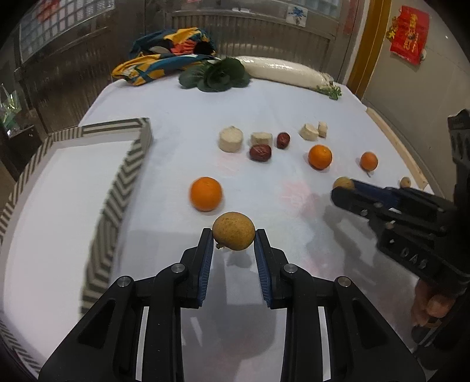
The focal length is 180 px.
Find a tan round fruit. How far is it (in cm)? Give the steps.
Location: (233, 231)
Endpoints: (211, 228), (255, 234)
Size in pixels = sqrt((255 - 211)^2 + (234 - 228)^2) = 44 px
Actual size: about 2.8 cm
Distance = focal length * actual size / size in pixels = 180 * 2.8 / 44 = 11.5 cm
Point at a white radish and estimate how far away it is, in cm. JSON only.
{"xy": [282, 72], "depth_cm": 40.1}
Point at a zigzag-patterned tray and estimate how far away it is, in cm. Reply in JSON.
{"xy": [117, 188], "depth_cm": 14.4}
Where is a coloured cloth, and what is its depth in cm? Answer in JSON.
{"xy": [164, 62], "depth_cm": 36.2}
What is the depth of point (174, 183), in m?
0.191
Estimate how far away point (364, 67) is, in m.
0.482
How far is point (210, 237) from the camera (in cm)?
11.0
